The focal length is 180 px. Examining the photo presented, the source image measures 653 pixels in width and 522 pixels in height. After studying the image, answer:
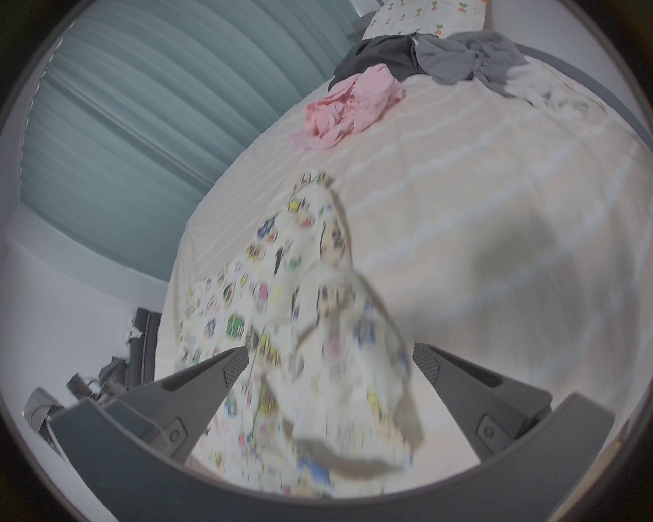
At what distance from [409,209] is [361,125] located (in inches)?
9.05

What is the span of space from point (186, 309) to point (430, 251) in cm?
67.4

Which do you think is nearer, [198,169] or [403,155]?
[403,155]

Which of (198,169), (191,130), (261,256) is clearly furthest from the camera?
(198,169)

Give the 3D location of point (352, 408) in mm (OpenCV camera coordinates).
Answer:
(22, 122, 119)

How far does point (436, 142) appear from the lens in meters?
0.182

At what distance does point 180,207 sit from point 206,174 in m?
0.413

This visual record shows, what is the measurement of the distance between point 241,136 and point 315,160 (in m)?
1.144

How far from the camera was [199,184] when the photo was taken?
1177 mm

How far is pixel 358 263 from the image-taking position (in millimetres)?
187

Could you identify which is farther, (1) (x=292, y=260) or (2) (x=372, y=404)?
(1) (x=292, y=260)

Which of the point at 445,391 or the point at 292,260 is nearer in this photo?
the point at 445,391

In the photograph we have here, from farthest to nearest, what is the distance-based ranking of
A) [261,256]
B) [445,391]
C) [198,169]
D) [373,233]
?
[198,169] > [261,256] > [373,233] > [445,391]

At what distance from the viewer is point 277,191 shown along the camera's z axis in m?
0.376

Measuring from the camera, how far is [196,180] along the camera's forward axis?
3.755ft

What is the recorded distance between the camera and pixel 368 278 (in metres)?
0.175

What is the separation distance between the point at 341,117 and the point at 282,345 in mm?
429

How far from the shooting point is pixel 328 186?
0.271 m

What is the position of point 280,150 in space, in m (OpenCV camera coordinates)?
(-0.148, -0.359, 0.504)

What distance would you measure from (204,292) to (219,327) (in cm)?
15.8

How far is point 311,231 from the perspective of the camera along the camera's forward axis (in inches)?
8.71

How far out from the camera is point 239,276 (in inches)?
12.46

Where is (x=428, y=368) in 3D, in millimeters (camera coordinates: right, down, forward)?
(52, 54, 73)
